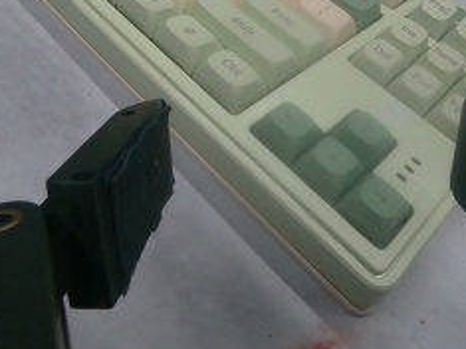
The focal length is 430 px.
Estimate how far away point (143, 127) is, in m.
0.083
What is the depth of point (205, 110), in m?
0.146
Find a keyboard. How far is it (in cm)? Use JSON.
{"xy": [316, 60], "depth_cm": 17.3}
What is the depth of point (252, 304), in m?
0.130
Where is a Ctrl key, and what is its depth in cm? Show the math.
Position in the image: (225, 76)
Endpoints: (208, 59), (253, 101)
Span in the image = √((253 − 208)² + (101 − 59)²) = 62 px
True span ≈ 2.2 cm
Distance from the camera = focal length × true span / span in the image = 430 × 2.2 / 62 = 15.3 cm
